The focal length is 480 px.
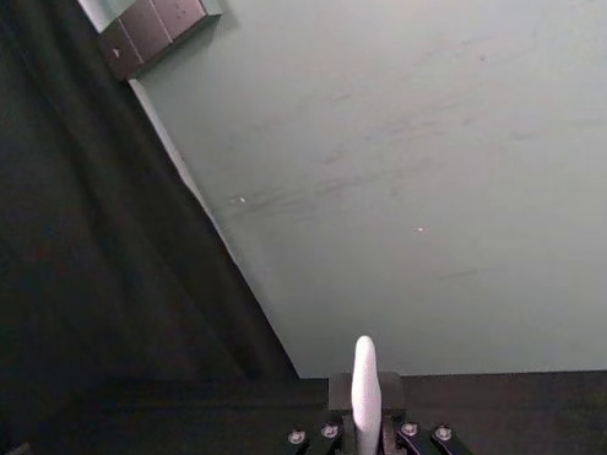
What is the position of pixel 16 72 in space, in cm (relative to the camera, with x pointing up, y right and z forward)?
(26.7, -49.4, 84.6)

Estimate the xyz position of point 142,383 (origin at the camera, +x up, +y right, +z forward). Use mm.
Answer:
(-250, -257, 800)

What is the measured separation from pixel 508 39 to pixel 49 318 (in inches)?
34.06

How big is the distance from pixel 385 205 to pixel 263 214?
258mm

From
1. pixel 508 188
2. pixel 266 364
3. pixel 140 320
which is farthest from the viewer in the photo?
pixel 266 364

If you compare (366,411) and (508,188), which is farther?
(508,188)

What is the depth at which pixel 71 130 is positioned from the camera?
0.889m

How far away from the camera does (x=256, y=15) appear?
0.737m

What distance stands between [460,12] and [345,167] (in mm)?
295

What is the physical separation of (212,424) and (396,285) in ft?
1.300

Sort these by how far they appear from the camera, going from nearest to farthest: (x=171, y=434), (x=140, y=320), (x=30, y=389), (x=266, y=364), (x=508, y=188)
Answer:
(x=171, y=434)
(x=508, y=188)
(x=30, y=389)
(x=140, y=320)
(x=266, y=364)

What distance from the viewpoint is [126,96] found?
91.4 centimetres

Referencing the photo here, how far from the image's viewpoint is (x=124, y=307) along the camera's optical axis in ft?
3.145

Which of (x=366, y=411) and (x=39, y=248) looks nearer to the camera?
(x=366, y=411)

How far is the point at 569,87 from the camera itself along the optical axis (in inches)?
22.39

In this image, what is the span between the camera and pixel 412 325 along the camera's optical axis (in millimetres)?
875

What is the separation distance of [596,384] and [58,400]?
866mm

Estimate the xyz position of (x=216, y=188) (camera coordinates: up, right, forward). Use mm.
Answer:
(78, -171, 966)

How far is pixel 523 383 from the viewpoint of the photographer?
418 mm

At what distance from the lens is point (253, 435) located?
53.9 cm

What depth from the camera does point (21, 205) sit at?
853mm

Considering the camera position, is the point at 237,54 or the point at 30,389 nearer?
the point at 237,54

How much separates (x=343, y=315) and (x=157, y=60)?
59.0 centimetres
